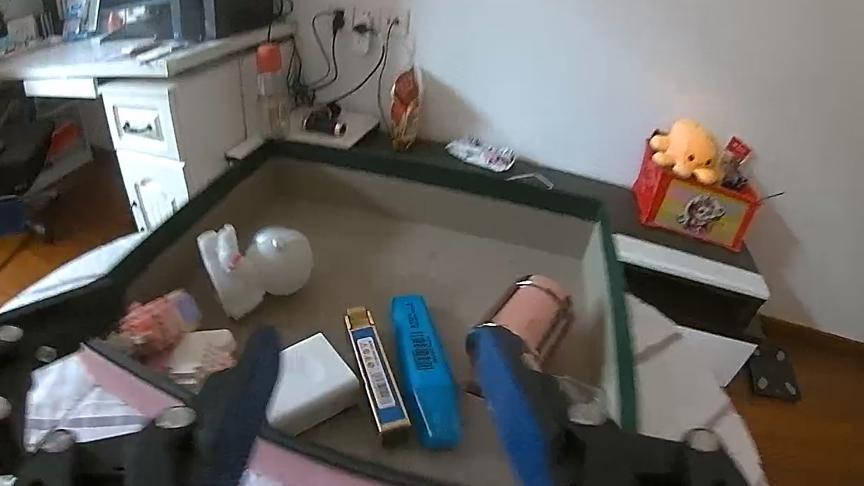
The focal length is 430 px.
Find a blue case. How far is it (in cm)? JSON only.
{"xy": [429, 392], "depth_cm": 20.0}
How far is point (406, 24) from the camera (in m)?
1.119
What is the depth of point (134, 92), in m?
0.890
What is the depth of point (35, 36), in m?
1.537
